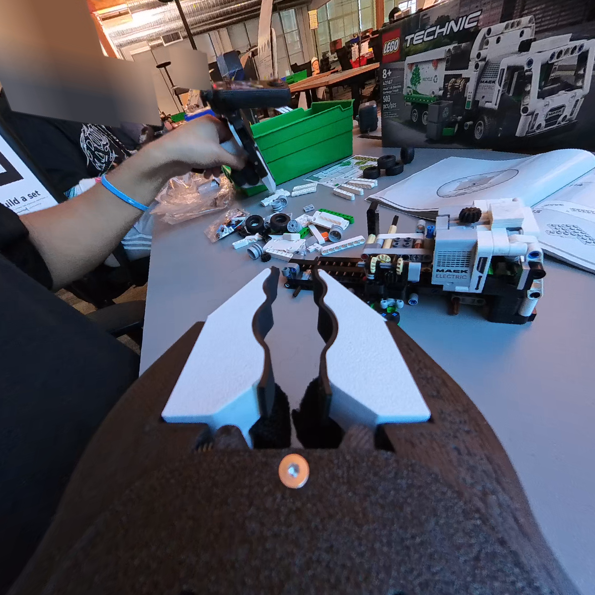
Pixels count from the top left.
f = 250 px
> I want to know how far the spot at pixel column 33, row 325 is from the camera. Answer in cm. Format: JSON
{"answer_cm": 20.8}
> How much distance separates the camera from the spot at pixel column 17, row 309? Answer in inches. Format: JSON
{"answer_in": 8.1}
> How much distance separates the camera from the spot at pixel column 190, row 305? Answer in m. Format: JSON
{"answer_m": 0.308}
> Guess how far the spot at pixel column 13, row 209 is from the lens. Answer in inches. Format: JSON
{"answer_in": 19.6}
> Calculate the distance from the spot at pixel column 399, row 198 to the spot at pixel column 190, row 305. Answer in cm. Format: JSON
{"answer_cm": 32.1}
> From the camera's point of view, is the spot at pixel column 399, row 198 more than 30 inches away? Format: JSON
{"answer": false}
